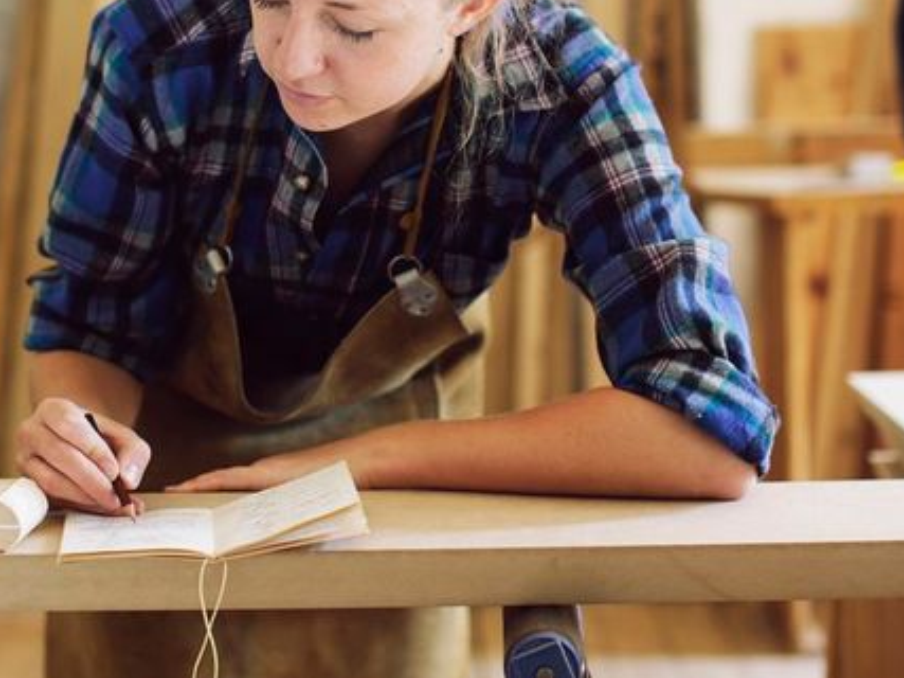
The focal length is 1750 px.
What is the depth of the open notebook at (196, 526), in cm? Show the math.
Endpoints: (58, 556), (362, 497)
True size ≈ 27.7 cm
Size in the image = √((362 − 58)² + (556 − 497)²) = 310 px
Depth = focal length × true size / size in the image = 1750 × 27.7 / 310 = 156.4 cm
